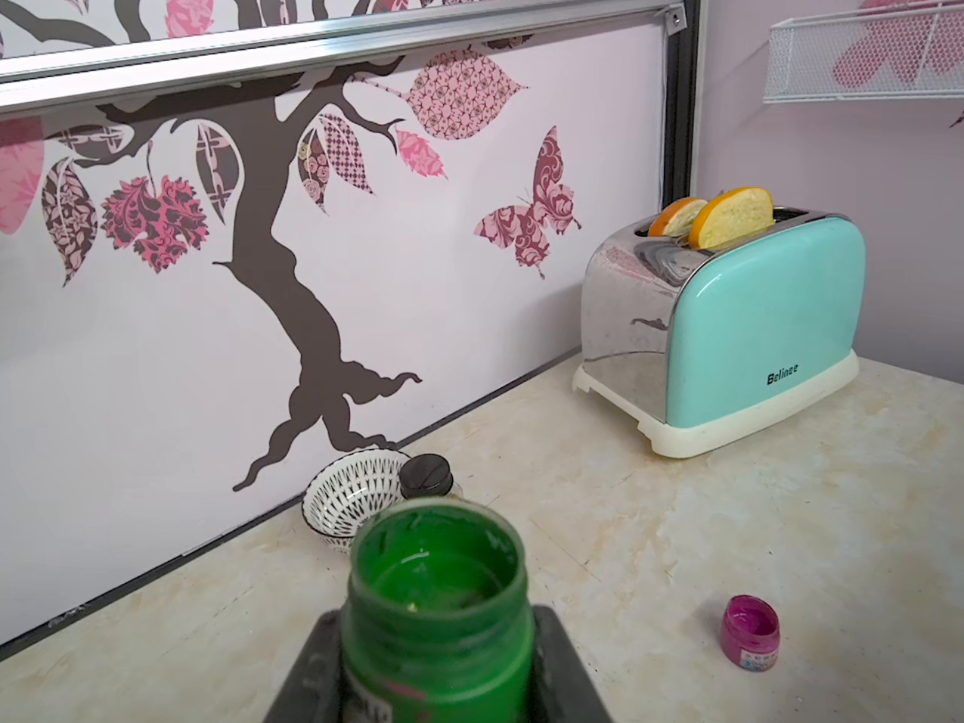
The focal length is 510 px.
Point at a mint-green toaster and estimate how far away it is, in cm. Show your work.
Position in the image: (717, 333)
Opposite edges: (710, 449), (724, 244)
Size in the image = sqrt((724 - 710)^2 + (449 - 244)^2) = 205 px
Real size ≈ 18.9 cm
Depth = focal length * real size / size in the image = 510 * 18.9 / 205 = 47.0 cm
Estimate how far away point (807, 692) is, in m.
0.326
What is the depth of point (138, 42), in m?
0.402
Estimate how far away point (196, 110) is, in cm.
45.8
